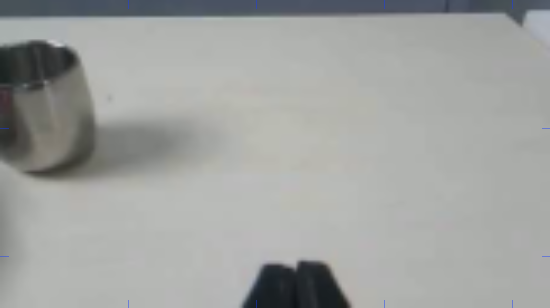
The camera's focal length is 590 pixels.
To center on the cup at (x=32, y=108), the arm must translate left.
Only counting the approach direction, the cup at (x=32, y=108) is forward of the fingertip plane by 26.9 centimeters.
